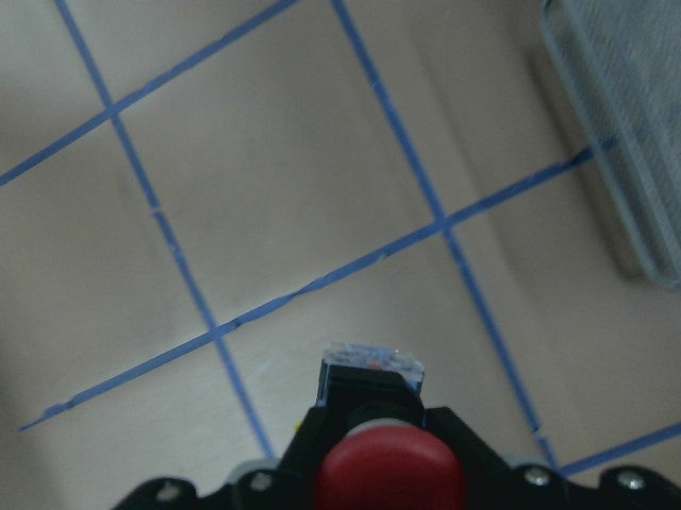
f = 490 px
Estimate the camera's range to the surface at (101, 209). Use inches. Around 19.5 in
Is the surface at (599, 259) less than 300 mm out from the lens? No
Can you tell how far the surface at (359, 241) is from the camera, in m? Around 0.451 m
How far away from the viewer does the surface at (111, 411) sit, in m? Around 0.507 m
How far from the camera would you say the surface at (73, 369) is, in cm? Around 51.1 cm
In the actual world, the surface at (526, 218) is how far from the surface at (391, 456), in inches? Around 13.6 in
